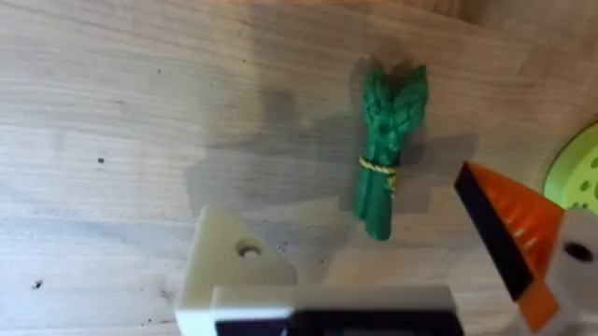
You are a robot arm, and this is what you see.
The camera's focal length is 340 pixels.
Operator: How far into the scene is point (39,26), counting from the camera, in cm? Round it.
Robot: 14
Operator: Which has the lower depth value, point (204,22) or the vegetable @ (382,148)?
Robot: point (204,22)
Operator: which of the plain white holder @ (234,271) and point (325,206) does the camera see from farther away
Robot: point (325,206)
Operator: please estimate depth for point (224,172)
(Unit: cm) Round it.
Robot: 19
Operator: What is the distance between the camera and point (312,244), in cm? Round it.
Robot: 22
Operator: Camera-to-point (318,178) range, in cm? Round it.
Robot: 20
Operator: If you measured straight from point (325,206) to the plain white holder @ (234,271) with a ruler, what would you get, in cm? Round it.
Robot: 11
